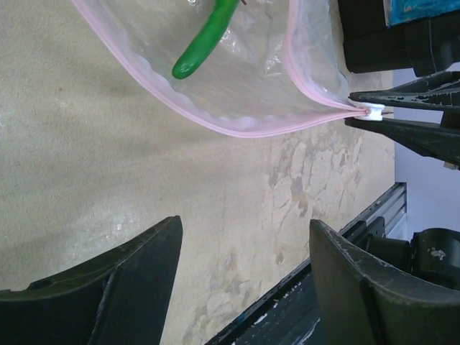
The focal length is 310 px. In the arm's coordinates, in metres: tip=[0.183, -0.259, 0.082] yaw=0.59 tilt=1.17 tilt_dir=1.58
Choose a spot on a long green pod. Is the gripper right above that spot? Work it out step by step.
Long green pod: at (208, 37)
Spot straight below the gripper: (153, 215)
Error right in the image ≈ 0.015 m
Error up in the image ≈ 0.111 m
Image right, in the arm's axes = (cos(yaw), sin(yaw)) = (cos(0.59), sin(0.59)) = (0.831, 0.556)
Image up, in the arm's axes = (-sin(yaw), cos(yaw)) = (-0.556, 0.831)
Move = error right × image right + error up × image up = 0.015 × (0.831, 0.556) + 0.111 × (-0.556, 0.831) = (-0.049, 0.101) m
Target = tip + move = (0.183, -0.259) + (-0.049, 0.101) = (0.134, -0.158) m
Length of the move = √((-0.049)² + 0.101²) = 0.112 m
Lined up (within 0.02 m)? 0.112 ≥ 0.02, so no
